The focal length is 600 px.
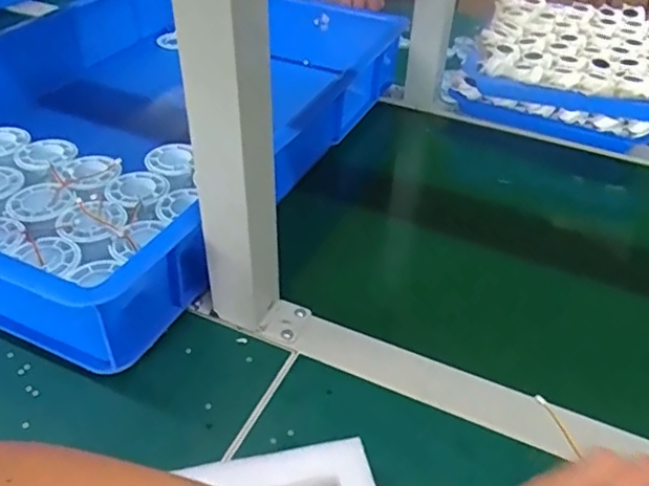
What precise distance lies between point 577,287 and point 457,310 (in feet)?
0.43

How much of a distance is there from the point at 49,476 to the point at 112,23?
679 millimetres

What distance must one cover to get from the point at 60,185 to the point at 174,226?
0.16 meters

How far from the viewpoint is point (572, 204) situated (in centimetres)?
73.8

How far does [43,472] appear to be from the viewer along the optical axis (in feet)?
0.87

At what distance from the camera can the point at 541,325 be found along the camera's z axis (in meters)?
0.67

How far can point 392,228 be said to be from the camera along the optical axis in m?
0.79

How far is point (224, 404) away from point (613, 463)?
26.6cm

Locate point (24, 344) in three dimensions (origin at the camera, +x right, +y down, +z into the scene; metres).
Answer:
(-0.232, 0.078, 0.469)

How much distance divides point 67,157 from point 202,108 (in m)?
0.27

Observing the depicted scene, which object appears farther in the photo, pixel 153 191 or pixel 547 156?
pixel 547 156

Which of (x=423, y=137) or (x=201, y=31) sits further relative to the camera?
(x=423, y=137)

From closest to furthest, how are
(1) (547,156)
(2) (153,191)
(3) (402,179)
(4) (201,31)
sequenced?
1. (4) (201,31)
2. (2) (153,191)
3. (1) (547,156)
4. (3) (402,179)

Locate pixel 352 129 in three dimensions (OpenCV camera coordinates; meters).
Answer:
(0.034, -0.136, 0.716)

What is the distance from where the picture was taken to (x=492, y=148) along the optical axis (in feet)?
2.50

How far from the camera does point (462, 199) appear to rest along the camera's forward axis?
786 millimetres

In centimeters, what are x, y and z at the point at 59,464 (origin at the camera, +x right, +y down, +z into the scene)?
(-11.9, 9.9, 27.1)

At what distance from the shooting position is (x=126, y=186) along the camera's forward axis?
1.762 ft

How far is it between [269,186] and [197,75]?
0.10 m

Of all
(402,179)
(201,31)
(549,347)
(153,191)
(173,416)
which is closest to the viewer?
(201,31)

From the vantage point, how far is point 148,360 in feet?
1.51

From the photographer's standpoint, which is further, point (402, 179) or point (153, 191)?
point (402, 179)

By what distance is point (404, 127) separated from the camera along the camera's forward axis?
2.610 feet
